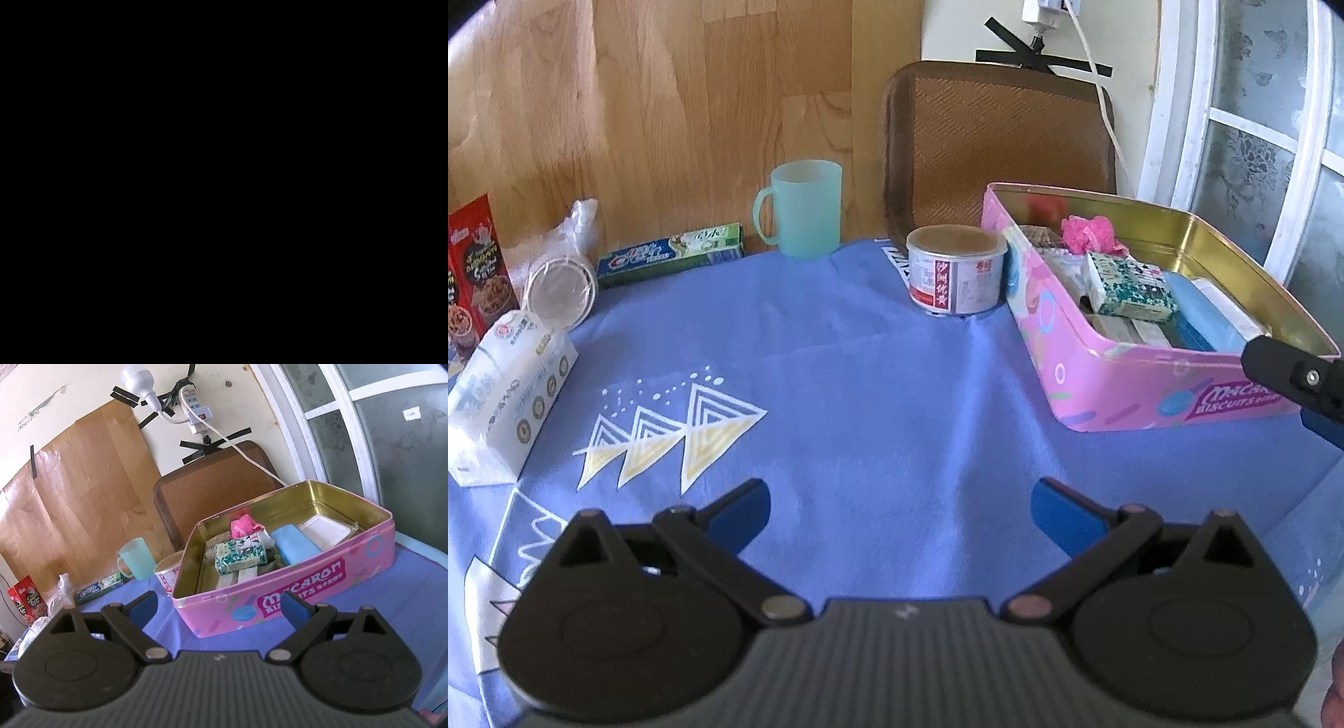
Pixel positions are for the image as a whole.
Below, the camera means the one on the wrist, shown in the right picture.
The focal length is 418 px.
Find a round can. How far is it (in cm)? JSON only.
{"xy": [956, 278], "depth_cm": 31.7}
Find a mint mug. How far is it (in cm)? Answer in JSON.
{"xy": [801, 208], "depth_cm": 40.7}
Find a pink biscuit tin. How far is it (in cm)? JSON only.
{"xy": [1115, 387], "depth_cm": 21.9}
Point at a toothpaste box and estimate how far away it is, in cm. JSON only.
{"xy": [673, 256], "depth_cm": 42.2}
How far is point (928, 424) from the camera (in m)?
0.249
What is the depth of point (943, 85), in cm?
41.8
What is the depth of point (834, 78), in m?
0.400
